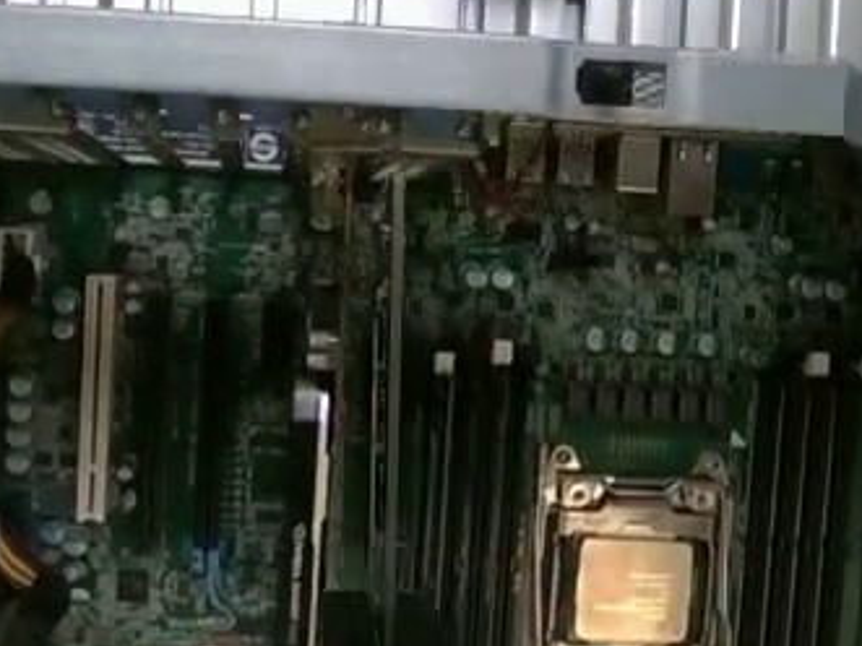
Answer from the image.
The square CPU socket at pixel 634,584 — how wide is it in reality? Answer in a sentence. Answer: The real-world width of the square CPU socket at pixel 634,584 is close to 4.4 cm.
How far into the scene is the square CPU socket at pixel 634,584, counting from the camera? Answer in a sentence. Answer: The camera is separated from the square CPU socket at pixel 634,584 by 37.4 cm.
